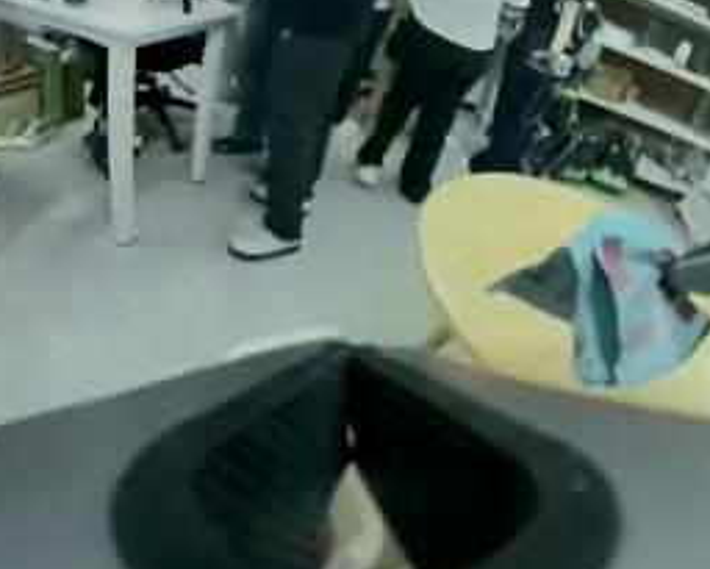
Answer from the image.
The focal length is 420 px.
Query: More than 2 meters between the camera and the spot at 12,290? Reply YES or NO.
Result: NO
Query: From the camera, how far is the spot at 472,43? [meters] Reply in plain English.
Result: About 1.44 meters.
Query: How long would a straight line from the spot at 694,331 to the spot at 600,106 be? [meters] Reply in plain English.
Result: Looks like 3.38 meters.
